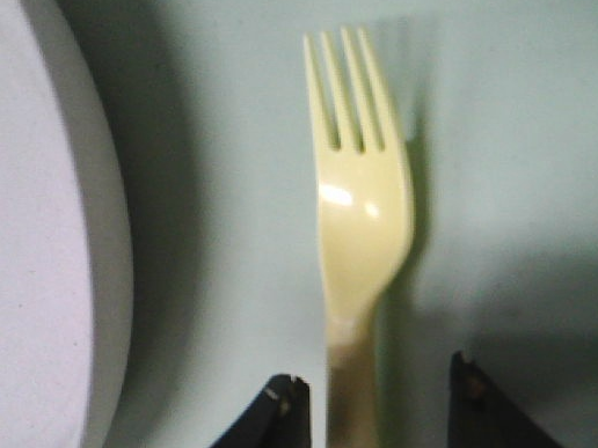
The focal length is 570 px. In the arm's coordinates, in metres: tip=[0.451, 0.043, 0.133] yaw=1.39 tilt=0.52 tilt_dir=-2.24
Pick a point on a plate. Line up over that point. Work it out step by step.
Plate: at (64, 236)
Going straight down, the gripper lands at: (415, 386)
Error right in the picture ≈ -0.110 m
Error up in the picture ≈ 0.034 m
Picture right, in the arm's axes = (cos(yaw), sin(yaw)) = (cos(1.39), sin(1.39)) = (0.180, 0.984)
Picture up, in the arm's axes = (-sin(yaw), cos(yaw)) = (-0.984, 0.180)
Move = error right * picture right + error up * picture up = -0.110 * (0.180, 0.984) + 0.034 * (-0.984, 0.180) = (-0.053, -0.102) m
Target = tip + move = (0.451, 0.043) + (-0.053, -0.102) = (0.398, -0.059) m
Distance to move = sqrt((-0.053)^2 + (-0.102)^2) = 0.115 m
Lined up to begin with (within 0.02 m)? 0.115 >= 0.02, so no
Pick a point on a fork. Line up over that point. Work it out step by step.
Fork: at (363, 173)
Going straight down, the gripper lands at: (415, 386)
Error right in the picture ≈ -0.009 m
Error up in the picture ≈ 0.049 m
Picture right, in the arm's axes = (cos(yaw), sin(yaw)) = (cos(1.39), sin(1.39)) = (0.180, 0.984)
Picture up, in the arm's axes = (-sin(yaw), cos(yaw)) = (-0.984, 0.180)
Move = error right * picture right + error up * picture up = -0.009 * (0.180, 0.984) + 0.049 * (-0.984, 0.180) = (-0.050, 0.000) m
Target = tip + move = (0.451, 0.043) + (-0.050, 0.000) = (0.401, 0.043) m
Distance to move = sqrt((-0.050)^2 + 0.000^2) = 0.050 m
Lined up to begin with (within 0.02 m)? 0.050 >= 0.02, so no
